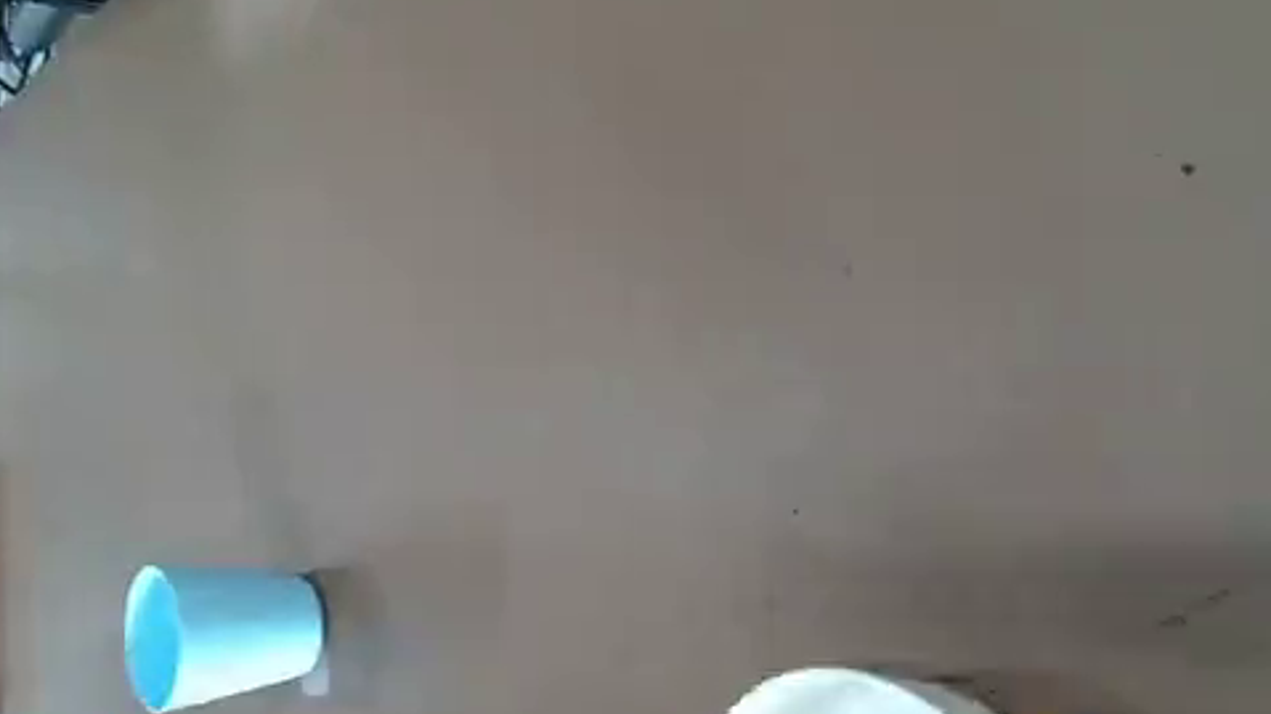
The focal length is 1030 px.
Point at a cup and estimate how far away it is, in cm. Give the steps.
Location: (208, 633)
Edges: (126, 639), (322, 639)
Size in pixels = 322 − 126 = 196 px
True size ≈ 10.2 cm
Depth = focal length × true size ÷ size in pixels = 1030 × 10.2 ÷ 196 = 53.6 cm
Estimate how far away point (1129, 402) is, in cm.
27.8
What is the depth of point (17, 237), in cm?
86.9
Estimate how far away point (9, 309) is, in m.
0.893
